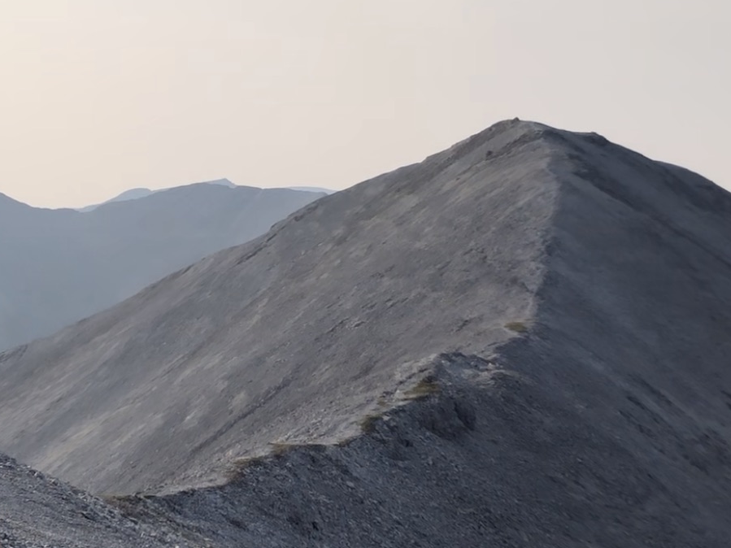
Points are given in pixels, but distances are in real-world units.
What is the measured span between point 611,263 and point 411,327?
13683mm

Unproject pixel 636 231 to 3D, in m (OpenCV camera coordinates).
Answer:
(15.43, -2.41, 73.43)

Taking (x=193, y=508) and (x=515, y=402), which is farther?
(x=515, y=402)

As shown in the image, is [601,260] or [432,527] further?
[601,260]

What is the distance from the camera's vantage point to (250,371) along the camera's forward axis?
214ft

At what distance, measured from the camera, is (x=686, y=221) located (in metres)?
81.6

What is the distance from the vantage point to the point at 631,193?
81785mm

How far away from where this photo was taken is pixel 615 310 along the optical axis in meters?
62.2

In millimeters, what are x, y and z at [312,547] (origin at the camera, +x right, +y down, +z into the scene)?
(-1396, 7264, 32386)

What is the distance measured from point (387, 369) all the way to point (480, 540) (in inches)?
634

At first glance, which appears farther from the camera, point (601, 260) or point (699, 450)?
point (601, 260)

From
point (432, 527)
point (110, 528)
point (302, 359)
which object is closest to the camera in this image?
point (110, 528)

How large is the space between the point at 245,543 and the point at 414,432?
11069 mm

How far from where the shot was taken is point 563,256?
215ft

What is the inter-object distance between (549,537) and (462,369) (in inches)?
361

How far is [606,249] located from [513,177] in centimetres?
1297

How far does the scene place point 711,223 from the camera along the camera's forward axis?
83719mm

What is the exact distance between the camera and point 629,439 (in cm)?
4865

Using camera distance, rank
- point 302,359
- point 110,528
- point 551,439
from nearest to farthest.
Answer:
point 110,528
point 551,439
point 302,359

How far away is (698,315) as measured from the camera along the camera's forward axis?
66152mm

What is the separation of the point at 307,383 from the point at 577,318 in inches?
507

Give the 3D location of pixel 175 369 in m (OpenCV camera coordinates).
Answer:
(-12.00, 6.05, 76.62)

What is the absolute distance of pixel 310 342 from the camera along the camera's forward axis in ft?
213
